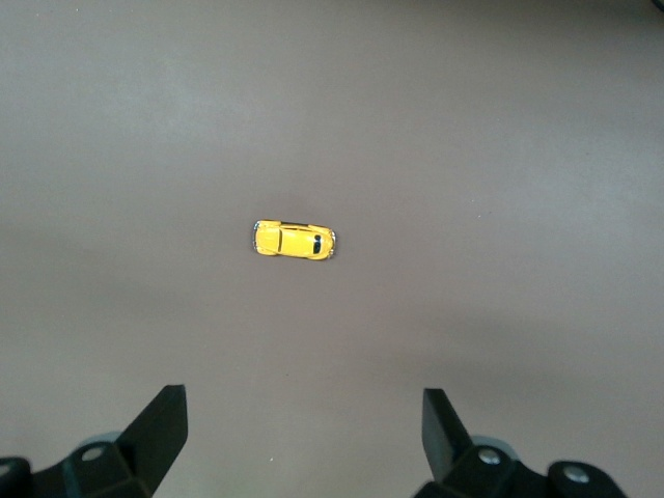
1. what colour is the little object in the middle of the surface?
yellow
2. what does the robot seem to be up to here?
it looks like the open gripper is lining up to pick something up off the surface.
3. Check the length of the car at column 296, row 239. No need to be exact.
About 4 inches.
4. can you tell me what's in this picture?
a small yellow toy car sits on a plain grey surface, with two black gripper fingers showing at the bottom edge.
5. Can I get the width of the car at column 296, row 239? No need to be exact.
About 2 inches.
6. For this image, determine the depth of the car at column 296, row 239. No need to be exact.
About 21 inches.
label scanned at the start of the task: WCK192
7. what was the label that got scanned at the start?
WCK192
